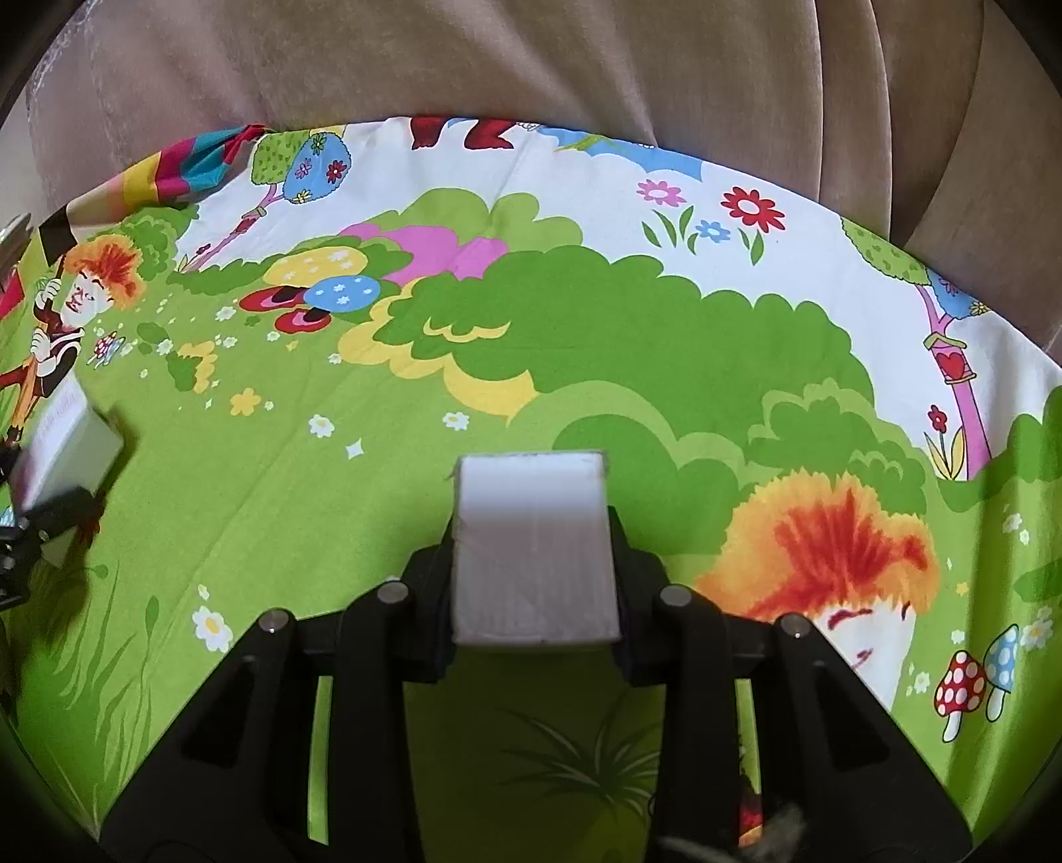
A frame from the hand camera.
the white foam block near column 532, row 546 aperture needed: 3.2 cm.
